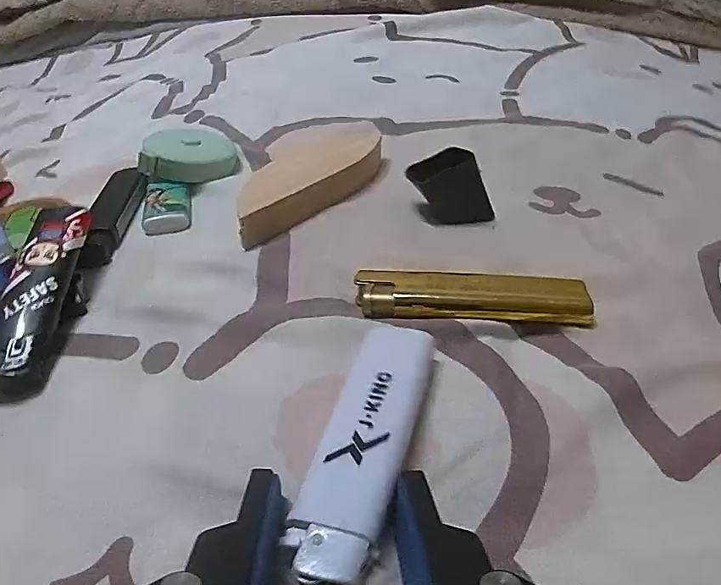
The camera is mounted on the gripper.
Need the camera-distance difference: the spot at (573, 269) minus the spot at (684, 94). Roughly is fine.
approx. -18 cm
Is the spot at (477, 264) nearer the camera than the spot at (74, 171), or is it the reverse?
the spot at (477, 264)
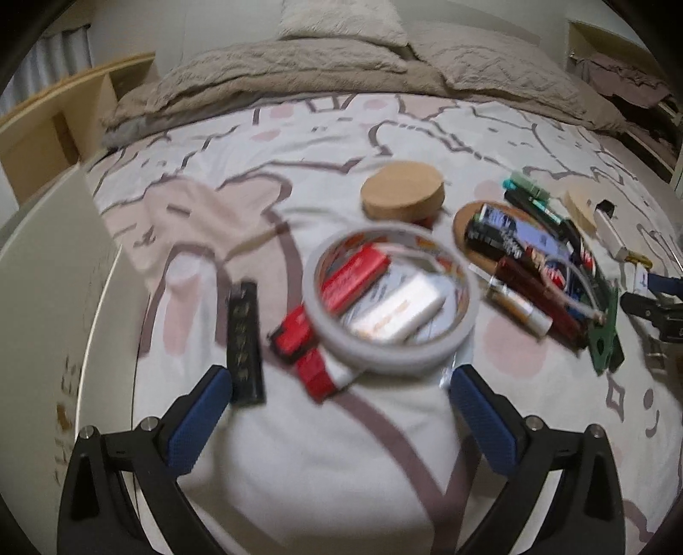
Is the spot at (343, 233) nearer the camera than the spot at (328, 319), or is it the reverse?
the spot at (328, 319)
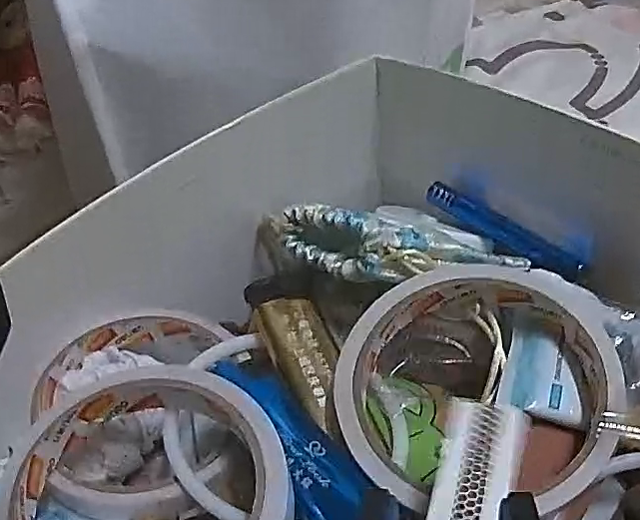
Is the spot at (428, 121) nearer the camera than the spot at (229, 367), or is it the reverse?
the spot at (229, 367)
